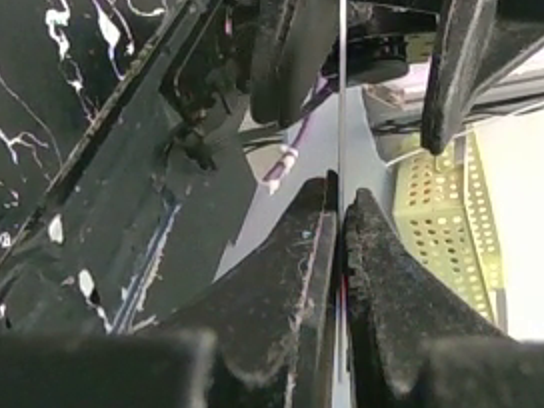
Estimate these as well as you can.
[INFO] pixel column 485, row 121 or pixel column 261, row 231 in front: Pixel column 261, row 231.
[INFO] distant one of pixel column 391, row 321, pixel column 29, row 59: Pixel column 29, row 59.
[INFO] depth at pixel column 357, row 175: 78.1 centimetres.
